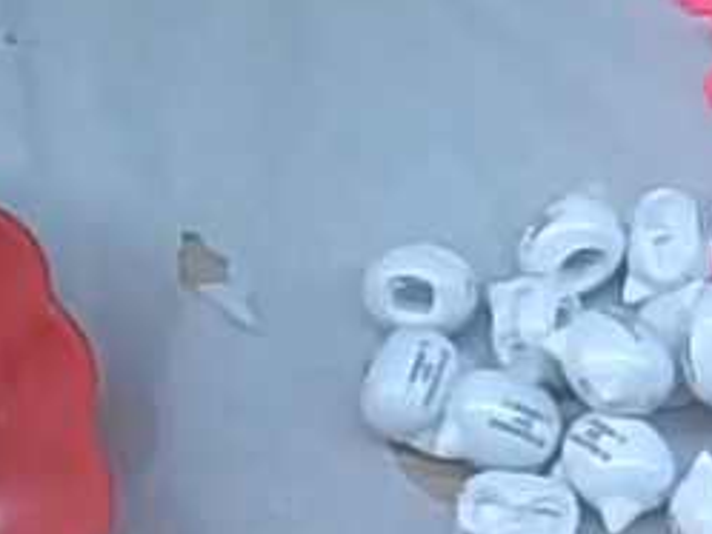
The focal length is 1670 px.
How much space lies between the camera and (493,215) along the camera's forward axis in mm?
399

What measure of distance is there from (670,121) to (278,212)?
0.10 metres

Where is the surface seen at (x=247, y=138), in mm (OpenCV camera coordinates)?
(-27, -32, 423)

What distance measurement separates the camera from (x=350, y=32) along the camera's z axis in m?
0.44

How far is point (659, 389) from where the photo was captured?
0.34m

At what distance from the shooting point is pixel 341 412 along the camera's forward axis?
374 millimetres

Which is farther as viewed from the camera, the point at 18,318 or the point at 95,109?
the point at 95,109

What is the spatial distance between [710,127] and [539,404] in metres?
0.10

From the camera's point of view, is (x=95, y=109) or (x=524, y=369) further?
(x=95, y=109)

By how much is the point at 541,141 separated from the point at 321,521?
0.374 feet

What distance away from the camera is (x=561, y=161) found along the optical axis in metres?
0.41

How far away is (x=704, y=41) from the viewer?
0.42 m

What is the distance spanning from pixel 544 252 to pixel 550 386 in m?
0.03

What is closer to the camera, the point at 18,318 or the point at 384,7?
the point at 18,318

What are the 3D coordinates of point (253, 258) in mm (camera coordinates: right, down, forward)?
(-24, -2, 396)

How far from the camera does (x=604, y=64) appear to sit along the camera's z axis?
42.3cm

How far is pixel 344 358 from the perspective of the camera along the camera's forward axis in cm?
38.0

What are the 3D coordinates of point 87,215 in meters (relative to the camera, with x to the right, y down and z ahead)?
(-0.064, -0.012, 0.409)

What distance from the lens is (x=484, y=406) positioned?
0.35 meters

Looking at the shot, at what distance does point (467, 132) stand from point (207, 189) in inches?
2.57

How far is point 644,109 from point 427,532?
0.12 meters
